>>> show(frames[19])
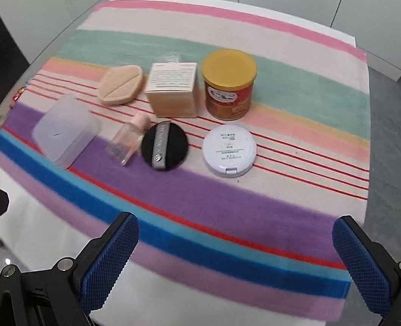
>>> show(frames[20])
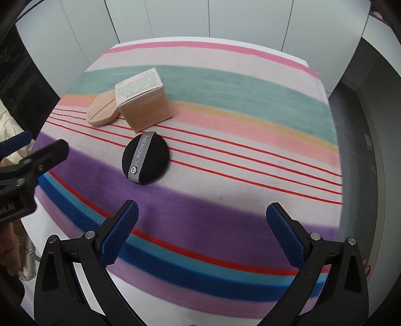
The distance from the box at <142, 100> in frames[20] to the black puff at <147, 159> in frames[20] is 6 cm.
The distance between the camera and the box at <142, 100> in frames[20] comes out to 14 cm.
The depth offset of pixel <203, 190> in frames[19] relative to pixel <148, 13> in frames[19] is -14 cm.
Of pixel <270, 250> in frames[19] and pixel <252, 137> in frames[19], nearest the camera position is pixel <270, 250> in frames[19].
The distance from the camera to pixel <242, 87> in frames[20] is 20 cm.
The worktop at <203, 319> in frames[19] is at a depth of 19 cm.
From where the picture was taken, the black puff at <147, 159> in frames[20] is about 14 cm away.
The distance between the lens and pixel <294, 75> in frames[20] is 22 cm.
